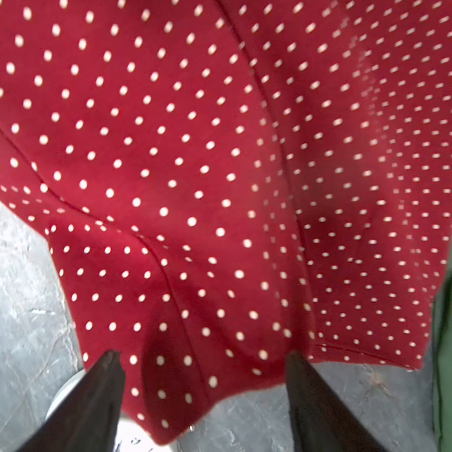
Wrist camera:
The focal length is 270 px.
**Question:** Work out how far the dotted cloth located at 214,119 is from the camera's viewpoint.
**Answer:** 14.1 cm.

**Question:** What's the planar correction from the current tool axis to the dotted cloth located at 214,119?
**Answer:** Right 0.3 cm and up 6.3 cm.

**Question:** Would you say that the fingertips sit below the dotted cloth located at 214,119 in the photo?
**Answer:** Yes.

